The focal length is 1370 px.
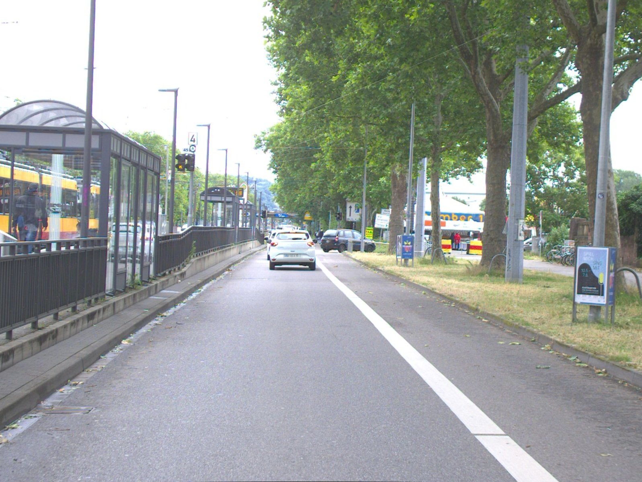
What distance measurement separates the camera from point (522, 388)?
13.6 meters

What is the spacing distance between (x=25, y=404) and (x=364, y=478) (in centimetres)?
350

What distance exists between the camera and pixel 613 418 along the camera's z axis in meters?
11.5

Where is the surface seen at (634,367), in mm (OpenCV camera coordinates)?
(3294, 1317, 14529)

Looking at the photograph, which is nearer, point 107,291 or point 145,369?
point 145,369

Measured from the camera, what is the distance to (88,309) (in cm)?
1804

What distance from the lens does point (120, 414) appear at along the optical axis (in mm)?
11498

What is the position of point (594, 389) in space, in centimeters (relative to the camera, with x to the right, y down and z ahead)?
(271, 146, 1369)

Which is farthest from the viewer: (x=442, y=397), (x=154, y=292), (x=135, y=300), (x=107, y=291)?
(x=154, y=292)

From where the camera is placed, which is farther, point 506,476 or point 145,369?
point 145,369

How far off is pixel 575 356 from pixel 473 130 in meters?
40.5

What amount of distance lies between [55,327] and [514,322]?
852 centimetres

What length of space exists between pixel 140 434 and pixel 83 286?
752 cm

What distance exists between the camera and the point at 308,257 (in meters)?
50.4

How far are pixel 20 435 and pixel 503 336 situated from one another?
11.4 metres

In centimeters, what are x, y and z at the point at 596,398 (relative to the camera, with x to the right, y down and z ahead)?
(258, 146, 1291)

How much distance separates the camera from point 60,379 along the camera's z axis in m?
12.6

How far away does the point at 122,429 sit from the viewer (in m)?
10.6

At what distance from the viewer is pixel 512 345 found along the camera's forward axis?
1859 cm

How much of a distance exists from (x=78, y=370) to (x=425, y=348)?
5.83 metres

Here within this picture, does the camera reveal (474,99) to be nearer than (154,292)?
No

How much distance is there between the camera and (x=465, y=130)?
59775mm

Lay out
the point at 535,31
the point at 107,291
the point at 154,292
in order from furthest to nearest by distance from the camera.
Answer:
the point at 535,31, the point at 154,292, the point at 107,291
